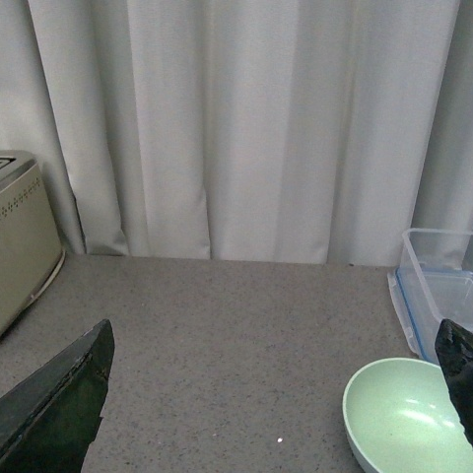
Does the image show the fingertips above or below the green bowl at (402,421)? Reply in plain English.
In the image, the fingertips are above the green bowl at (402,421).
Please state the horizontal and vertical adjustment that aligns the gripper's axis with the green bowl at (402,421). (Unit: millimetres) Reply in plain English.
To center the green bowl at (402,421) on the tool axis, the gripper moves 158 millimetres to the right and 280 millimetres down.
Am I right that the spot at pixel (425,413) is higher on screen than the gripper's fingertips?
No.
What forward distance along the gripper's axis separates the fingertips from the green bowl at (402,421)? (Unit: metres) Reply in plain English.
Projected onto the approach axis, the distance from the fingertips to the green bowl at (402,421) comes to 0.171 metres.
